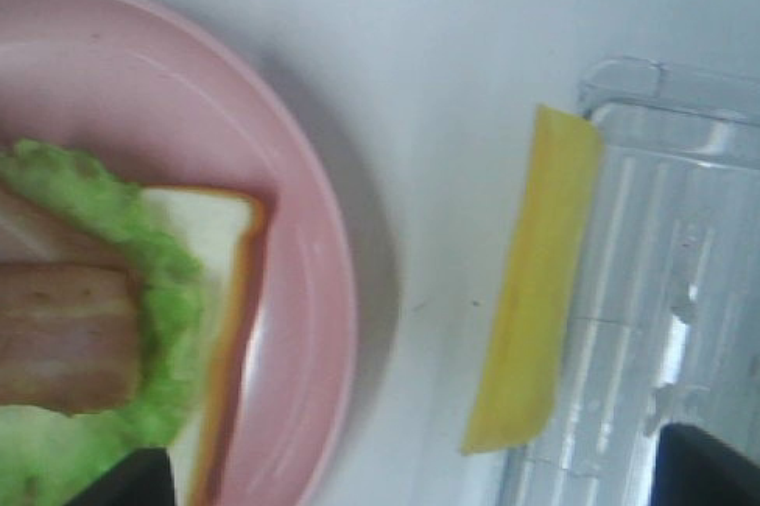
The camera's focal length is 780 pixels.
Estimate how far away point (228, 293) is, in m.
0.241
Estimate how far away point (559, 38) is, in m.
0.256
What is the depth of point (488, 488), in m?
0.267
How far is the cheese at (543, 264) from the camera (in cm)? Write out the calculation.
Real size ≈ 8.6 cm
Opposite edges: (502, 449), (577, 115)
Apparent size = √((577 - 502)² + (449 - 115)²) = 342 px
Distance from the camera = focal length × real size / apparent size = 780 × 8.6 / 342 = 19.6 cm
